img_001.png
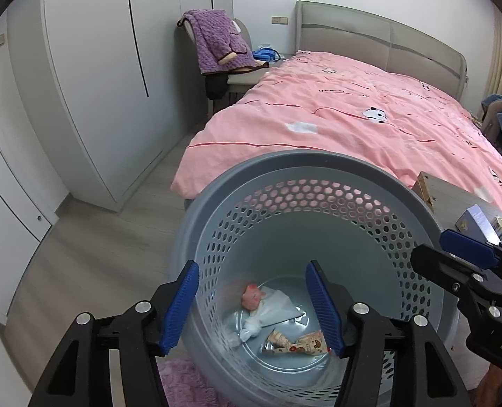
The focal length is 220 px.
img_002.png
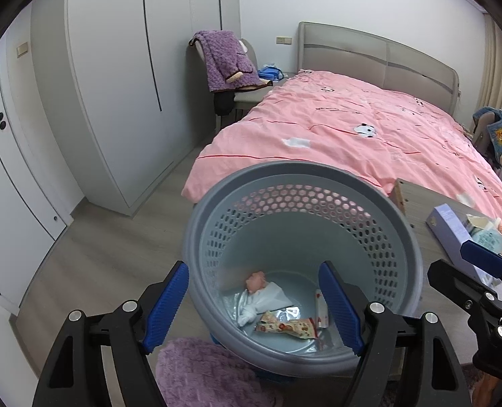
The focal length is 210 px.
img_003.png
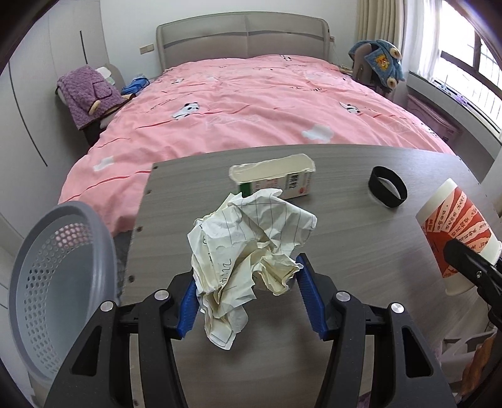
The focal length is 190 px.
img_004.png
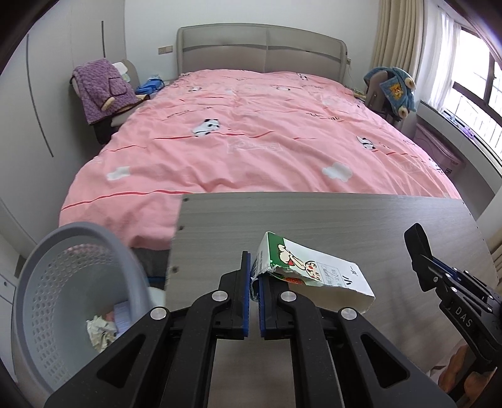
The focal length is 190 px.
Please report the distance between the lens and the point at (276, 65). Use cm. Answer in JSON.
{"answer_cm": 159.7}
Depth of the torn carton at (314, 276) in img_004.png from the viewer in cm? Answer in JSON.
{"answer_cm": 9.6}
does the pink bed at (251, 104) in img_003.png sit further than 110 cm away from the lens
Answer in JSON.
{"answer": false}
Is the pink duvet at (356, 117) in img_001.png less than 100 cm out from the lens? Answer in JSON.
{"answer": true}
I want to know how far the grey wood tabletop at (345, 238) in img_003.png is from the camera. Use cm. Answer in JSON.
{"answer_cm": 17.6}
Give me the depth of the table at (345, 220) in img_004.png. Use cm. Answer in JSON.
{"answer_cm": 25.5}
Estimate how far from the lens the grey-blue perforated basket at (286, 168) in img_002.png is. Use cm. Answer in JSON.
{"answer_cm": 28.9}
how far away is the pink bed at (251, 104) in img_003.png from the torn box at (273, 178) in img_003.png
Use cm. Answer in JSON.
{"answer_cm": 46.6}
